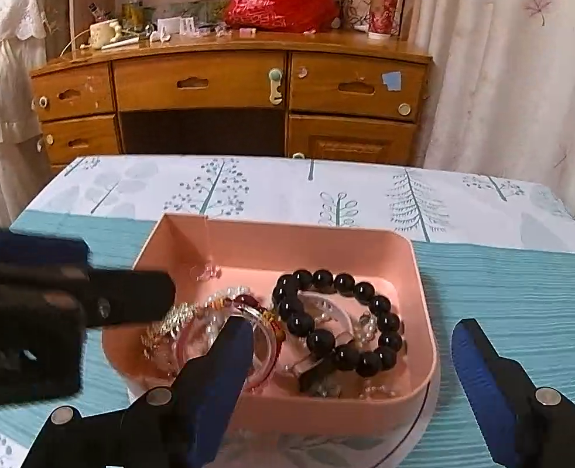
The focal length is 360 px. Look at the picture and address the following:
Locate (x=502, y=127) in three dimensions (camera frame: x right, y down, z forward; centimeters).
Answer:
(37.1, -19.1, 53.5)

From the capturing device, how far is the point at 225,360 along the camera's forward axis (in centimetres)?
8.6

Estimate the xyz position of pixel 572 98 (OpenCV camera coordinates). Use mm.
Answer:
(417, -209, 390)

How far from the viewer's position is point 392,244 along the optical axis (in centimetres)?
23.7

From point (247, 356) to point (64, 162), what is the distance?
4.042 ft

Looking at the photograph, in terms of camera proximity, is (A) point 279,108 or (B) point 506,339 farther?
(A) point 279,108

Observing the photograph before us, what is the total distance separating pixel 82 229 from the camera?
293mm

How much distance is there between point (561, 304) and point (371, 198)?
19.6 cm

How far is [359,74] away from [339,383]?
0.820m

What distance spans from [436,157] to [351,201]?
1.914 feet

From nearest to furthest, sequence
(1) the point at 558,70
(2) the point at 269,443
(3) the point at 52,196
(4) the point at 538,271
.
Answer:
1. (2) the point at 269,443
2. (4) the point at 538,271
3. (3) the point at 52,196
4. (1) the point at 558,70

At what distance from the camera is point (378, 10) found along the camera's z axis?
94.0cm

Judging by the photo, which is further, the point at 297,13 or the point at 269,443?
the point at 297,13

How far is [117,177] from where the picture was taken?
363 mm

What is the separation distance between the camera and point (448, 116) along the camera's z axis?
28.96 inches

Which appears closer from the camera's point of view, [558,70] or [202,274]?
[202,274]

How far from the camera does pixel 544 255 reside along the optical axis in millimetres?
265

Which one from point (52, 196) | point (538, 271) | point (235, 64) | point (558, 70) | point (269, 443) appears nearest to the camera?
point (269, 443)

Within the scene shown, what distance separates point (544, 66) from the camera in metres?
0.438

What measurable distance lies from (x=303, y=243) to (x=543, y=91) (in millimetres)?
516

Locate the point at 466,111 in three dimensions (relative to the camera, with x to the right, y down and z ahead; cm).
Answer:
(36.5, -25.9, 65.4)

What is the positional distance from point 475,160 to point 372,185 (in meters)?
0.382

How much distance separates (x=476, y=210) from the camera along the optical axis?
321mm
